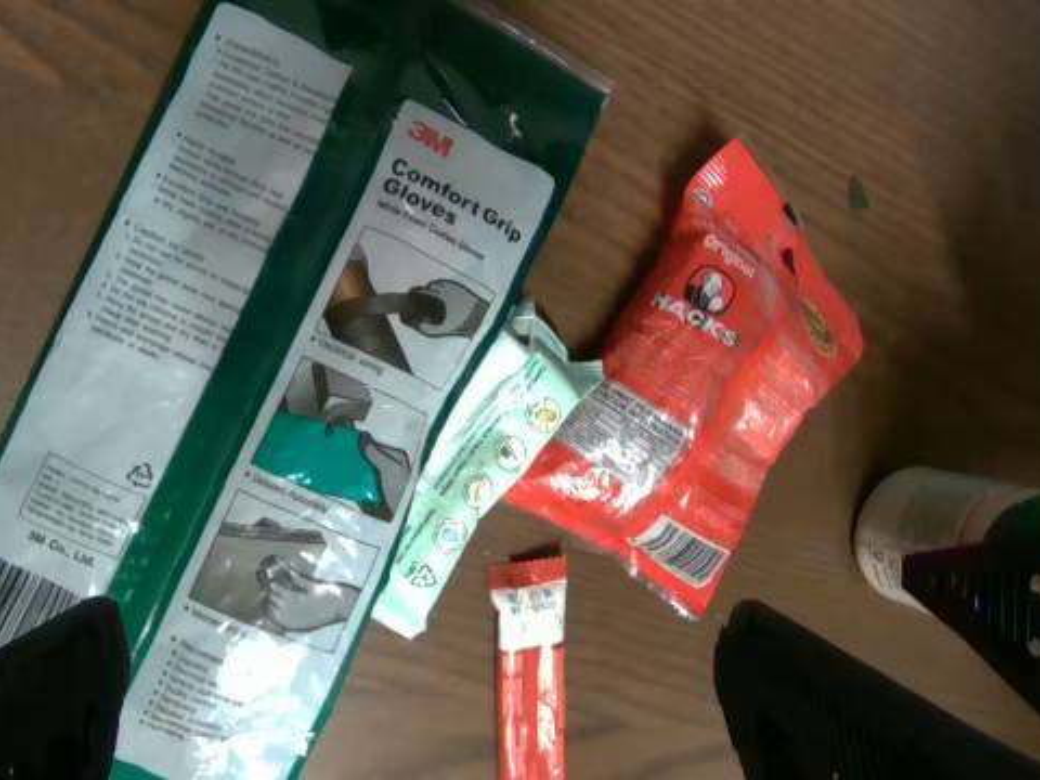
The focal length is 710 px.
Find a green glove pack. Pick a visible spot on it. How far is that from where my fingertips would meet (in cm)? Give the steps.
Where the fingertips would meet: pixel (409, 640), depth ≈ 9.5 cm
Green glove pack: pixel (352, 170), depth ≈ 23.2 cm
Ahead = object depth − fingertip depth = 23.2 − 9.5 = 13.7 cm
Right of the fingertips ≈ -2.0 cm
Down from the fingertips ≈ -10.7 cm
Distance = √(ahead² + right² + down²) = √(13.7² + (-2.0)² + (-10.7)²) = 17.5 cm
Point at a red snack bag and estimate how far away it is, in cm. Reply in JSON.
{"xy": [737, 343], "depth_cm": 26.2}
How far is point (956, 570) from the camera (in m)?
0.264
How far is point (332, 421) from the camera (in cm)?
22.9
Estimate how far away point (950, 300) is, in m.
0.347
